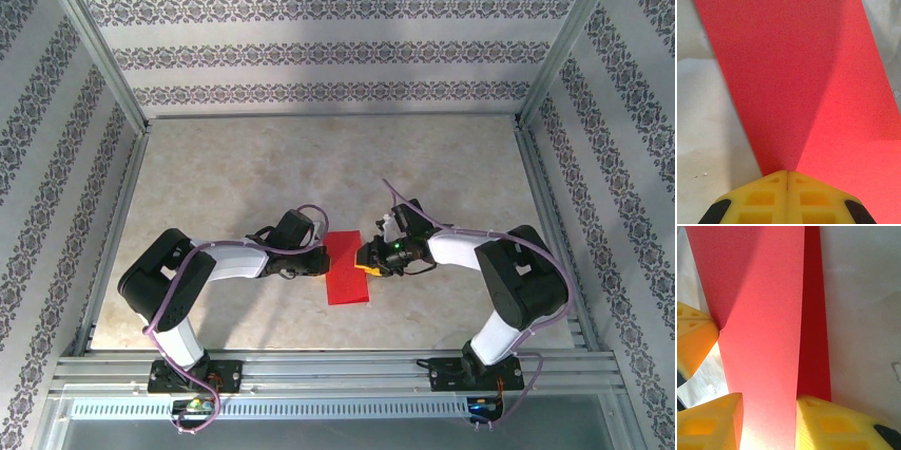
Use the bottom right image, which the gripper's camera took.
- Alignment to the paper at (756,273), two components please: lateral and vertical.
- 1 centimetre left, 5 centimetres up
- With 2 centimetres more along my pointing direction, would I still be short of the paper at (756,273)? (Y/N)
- Y
